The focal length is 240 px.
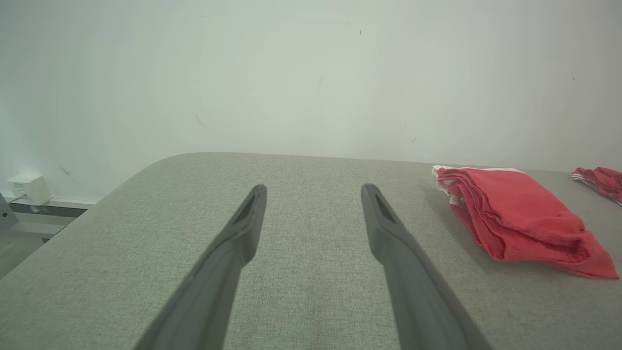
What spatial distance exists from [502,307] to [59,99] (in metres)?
1.02

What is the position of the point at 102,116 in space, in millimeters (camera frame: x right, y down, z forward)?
(-584, -191, 629)

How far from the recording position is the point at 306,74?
1.908 ft

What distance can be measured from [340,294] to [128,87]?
28.72 inches

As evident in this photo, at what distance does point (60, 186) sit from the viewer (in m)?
0.73

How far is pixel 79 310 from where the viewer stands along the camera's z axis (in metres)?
0.19

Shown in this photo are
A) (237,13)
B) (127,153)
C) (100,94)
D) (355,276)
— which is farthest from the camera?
(127,153)

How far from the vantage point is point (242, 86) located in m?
0.59

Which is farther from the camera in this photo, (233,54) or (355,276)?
(233,54)

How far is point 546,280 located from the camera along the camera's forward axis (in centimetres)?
23.2

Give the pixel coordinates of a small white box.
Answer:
(29, 188)

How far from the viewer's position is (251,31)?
0.54 metres

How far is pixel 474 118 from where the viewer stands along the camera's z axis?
0.62 metres

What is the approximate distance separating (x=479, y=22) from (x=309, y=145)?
19.68 inches

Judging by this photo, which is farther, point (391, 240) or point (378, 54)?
point (378, 54)

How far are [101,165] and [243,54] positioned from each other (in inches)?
22.10

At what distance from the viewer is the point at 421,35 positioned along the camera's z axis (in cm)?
53.9

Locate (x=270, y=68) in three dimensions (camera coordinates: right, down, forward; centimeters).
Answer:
(-10.1, -28.8, 57.6)
